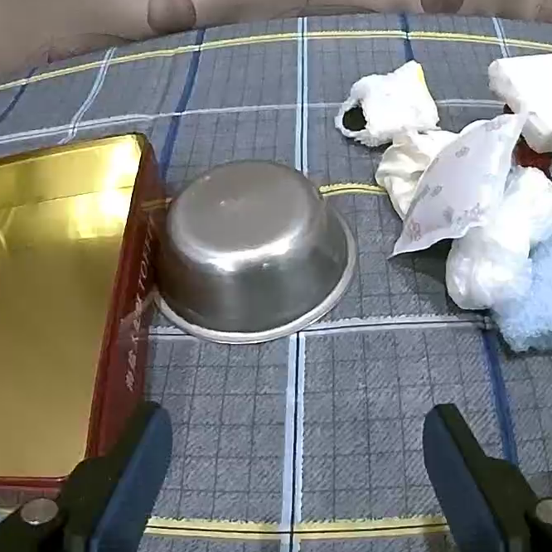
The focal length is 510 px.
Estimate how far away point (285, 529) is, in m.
0.207
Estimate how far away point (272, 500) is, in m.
0.217
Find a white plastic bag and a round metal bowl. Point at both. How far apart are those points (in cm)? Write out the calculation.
White plastic bag: pixel (458, 192), depth ≈ 25.8 cm
Round metal bowl: pixel (255, 259), depth ≈ 26.2 cm
Difference across the image ≈ 11.3 cm
Depth difference = 26.2 - 25.8 = 0.4 cm
Total distance = √(difference across the image² + depth difference²) = √(11.3² + 0.4²) = 11.3 cm
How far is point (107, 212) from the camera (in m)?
0.344
